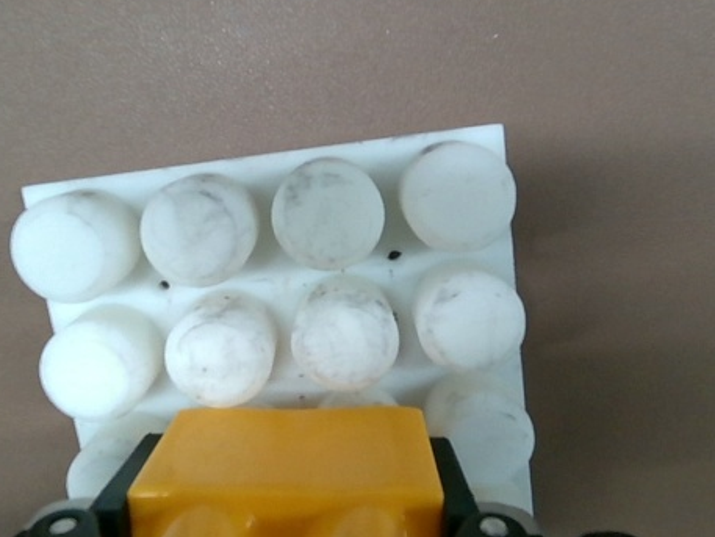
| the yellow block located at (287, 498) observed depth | 118 millimeters. |
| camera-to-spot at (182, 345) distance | 150 millimeters. |
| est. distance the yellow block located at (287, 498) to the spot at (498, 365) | 63 millimeters. |
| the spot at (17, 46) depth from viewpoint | 150 millimeters. |
